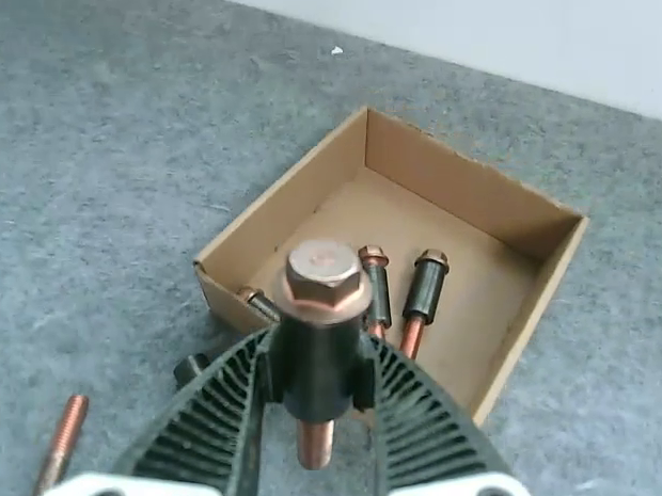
Is the spot at pixel x=90, y=174 nearer the camera than the spot at pixel x=41, y=340 is?
no
the depth at the box at x=473, y=184? A rough figure will do. Tell me briefly.
It's 30 cm away.
Estimate the camera's range to the spot at pixel x=4, y=136. A rough figure will do. Tell me briefly.
35 cm.
depth from camera for the spot at pixel x=241, y=333
A rough figure will do. Tell me briefly.
Somewhere near 27 cm.
Looking at this photo, what's the depth of the spot at pixel x=404, y=51? A rough figure will do. Tell me briefly.
Maybe 44 cm.
For this image, determine the depth of the spot at pixel x=423, y=106. A rough figure will do. Tell me briefly.
Estimated at 39 cm.
Work out how far the spot at pixel x=614, y=395 is from the camera's viewpoint. A rough figure will do. Tell me briefly.
The depth is 26 cm.
How far would I have to move to get from the spot at pixel x=4, y=136 to the box at x=473, y=184 in a straight line? A rough figure will do. Tell me briefly.
roughly 33 cm
